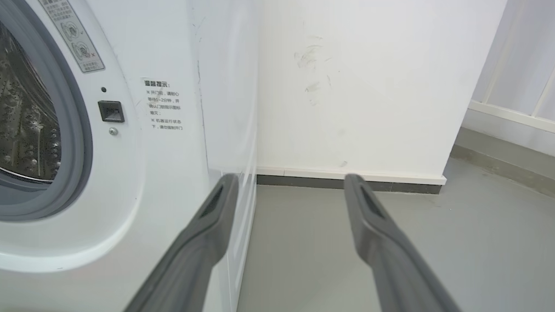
what is distance of the point at 162,196 to the camera
Report lengths in m.
Answer:
0.315 m
If I'm looking through this camera, how far away is the point at 54,307, in m?
Answer:
0.445 m
How far away does the point at 332,231 sit from the point where this was shot, in m?
Answer:
0.827 m
camera to the point at 313,20 distance pls
Report lengths in m.
Answer:
0.791 m
Report the depth value at the point at 542,159. Report lengths in m.
Answer:
1.196 m
Which object lies further away from the lens, the point at 77,66 or the point at 447,69?
Answer:
the point at 447,69
